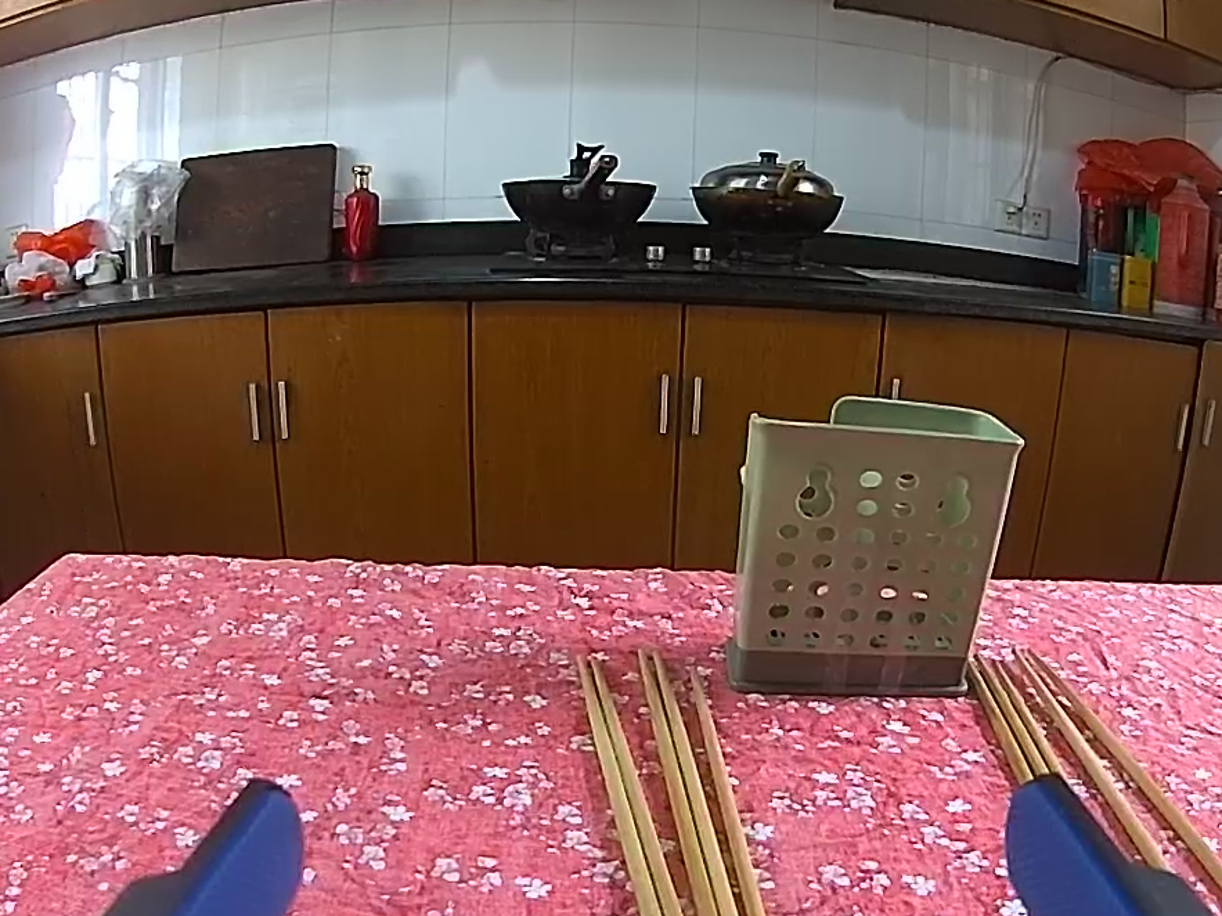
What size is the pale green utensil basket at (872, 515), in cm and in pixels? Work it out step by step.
Actual size ≈ 15.4 cm
Edges: (862, 694), (886, 400)
Size in the image = √((886 - 862)² + (694 - 400)²) = 295 px
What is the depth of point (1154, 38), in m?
1.503
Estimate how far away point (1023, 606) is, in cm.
54.3
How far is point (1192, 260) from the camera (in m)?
1.683
